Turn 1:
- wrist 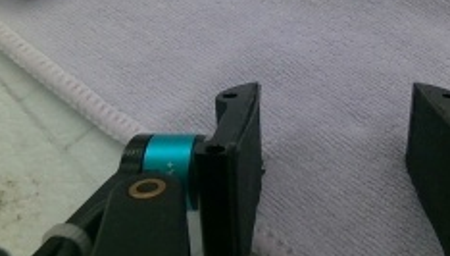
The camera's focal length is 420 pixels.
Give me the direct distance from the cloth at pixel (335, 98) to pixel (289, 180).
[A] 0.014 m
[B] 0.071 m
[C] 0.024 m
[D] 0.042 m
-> C
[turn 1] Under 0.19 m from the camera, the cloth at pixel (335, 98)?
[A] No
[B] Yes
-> B
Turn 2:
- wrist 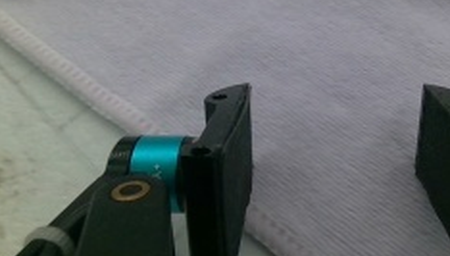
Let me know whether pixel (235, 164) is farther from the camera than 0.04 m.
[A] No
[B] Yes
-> B
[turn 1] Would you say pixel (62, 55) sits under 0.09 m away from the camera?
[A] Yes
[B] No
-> B
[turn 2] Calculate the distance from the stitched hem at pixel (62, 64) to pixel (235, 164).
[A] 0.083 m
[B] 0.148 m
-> A
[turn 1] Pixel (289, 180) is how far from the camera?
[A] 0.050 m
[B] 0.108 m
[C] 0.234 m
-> B
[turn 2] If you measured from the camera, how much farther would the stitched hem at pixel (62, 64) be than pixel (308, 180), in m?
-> 0.029 m
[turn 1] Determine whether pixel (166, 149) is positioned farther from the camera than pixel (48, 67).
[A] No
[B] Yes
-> A
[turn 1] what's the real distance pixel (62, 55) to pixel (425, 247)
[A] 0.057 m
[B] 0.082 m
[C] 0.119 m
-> C
